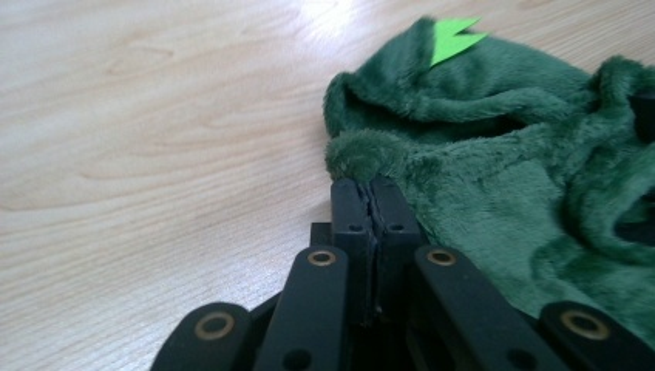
How far from the bright green tag near x=453, y=37 is point x=124, y=214? Answer: about 162 mm
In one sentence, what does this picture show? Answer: A black gripper is at a fuzzy dark green piece of fabric lying on a light wood-grain surface.
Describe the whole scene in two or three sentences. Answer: A crumpled, plush dark green cloth item with a jagged bright green piece on it lies on a pale wood-grain surface. Your black gripper reaches in from the bottom, with its fingers close together at the edge of the cloth. The left side of the surface is empty.
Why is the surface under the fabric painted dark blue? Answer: It isn't; it's a light wood-grain surface.
Point x=550, y=36 and point x=251, y=57: which of them is farther from the lens? Answer: point x=550, y=36
